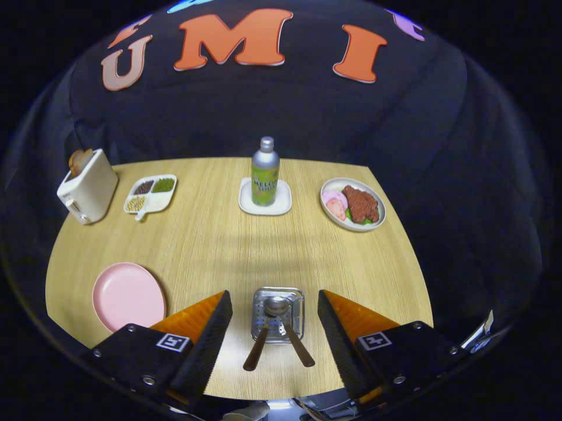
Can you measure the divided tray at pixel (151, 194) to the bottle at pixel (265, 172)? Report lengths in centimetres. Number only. 34.5
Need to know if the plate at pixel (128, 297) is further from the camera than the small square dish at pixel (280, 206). no
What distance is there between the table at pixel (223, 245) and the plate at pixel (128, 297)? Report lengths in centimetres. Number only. 26.5
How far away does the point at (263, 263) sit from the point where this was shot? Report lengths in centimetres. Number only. 37.5
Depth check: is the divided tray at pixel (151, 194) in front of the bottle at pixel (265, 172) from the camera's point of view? no
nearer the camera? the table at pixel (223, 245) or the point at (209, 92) table at pixel (223, 245)
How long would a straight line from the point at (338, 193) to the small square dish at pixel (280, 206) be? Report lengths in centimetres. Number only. 16.9
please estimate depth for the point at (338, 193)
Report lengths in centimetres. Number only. 51.5
